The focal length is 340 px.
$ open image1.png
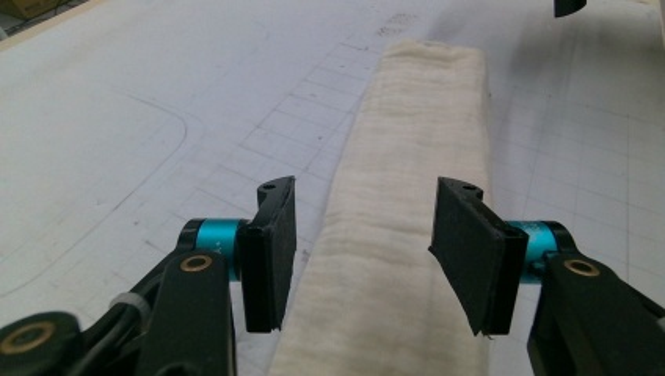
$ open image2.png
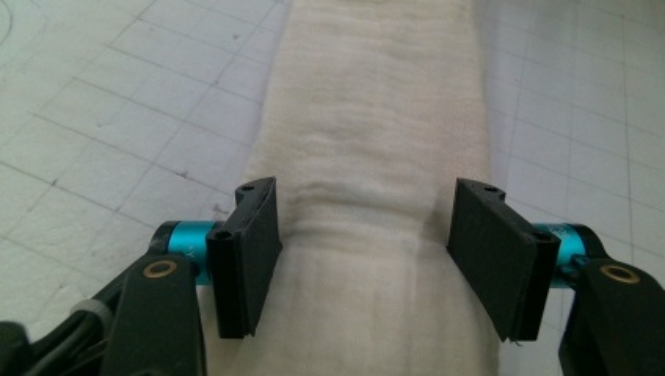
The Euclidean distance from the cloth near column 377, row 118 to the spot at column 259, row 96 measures 4.8 cm.
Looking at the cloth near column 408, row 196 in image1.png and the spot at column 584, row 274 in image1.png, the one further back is the cloth near column 408, row 196 in image1.png.
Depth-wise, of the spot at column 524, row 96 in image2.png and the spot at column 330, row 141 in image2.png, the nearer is the spot at column 330, row 141 in image2.png.
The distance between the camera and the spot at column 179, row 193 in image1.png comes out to 19.4 cm.
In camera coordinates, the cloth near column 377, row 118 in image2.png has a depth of 13.5 cm.
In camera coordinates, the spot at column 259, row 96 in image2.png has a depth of 13.6 cm.
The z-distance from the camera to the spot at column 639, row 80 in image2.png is 16.4 cm.
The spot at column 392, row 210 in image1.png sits 18.4 cm from the camera.
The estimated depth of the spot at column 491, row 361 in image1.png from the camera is 13.7 cm.
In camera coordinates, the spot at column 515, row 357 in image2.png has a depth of 10.1 cm.
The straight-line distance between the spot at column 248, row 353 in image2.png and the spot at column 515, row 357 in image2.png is 7.9 cm.
